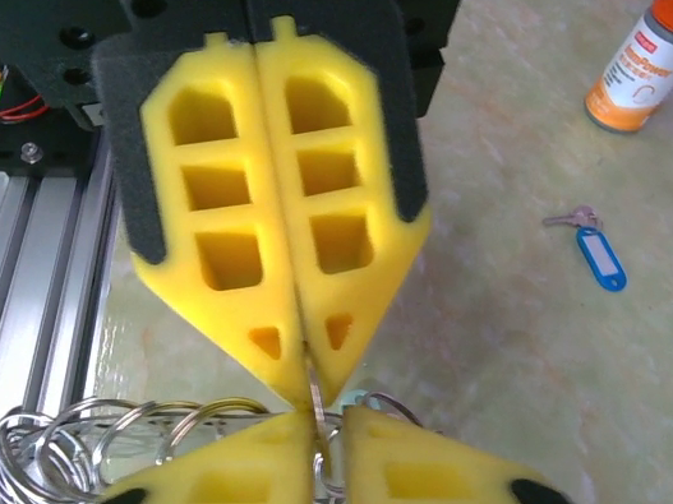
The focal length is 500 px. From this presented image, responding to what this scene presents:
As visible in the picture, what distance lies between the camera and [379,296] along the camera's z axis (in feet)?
0.28

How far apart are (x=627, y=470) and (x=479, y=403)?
0.08 m

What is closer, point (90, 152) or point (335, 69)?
point (335, 69)

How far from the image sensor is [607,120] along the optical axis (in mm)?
408

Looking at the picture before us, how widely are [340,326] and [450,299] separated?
0.784 ft

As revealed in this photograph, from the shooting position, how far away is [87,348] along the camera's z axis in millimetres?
270

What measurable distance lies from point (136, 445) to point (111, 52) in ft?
0.69

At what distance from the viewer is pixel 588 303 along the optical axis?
0.33 meters

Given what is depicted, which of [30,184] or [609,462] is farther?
[30,184]

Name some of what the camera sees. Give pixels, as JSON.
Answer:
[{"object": "thin grey metal keyring", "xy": [35, 466]}]

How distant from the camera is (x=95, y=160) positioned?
33.2 centimetres

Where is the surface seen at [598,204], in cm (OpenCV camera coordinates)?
(19.3, -3.5, 37.2)

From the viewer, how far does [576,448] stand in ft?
0.91

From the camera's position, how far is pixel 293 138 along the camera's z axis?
8.2 cm

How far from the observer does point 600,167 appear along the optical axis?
1.287ft

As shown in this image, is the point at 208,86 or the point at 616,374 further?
the point at 616,374

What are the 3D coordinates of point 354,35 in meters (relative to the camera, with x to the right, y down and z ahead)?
(0.003, -0.037, 0.083)

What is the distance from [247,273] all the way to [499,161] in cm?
33.0
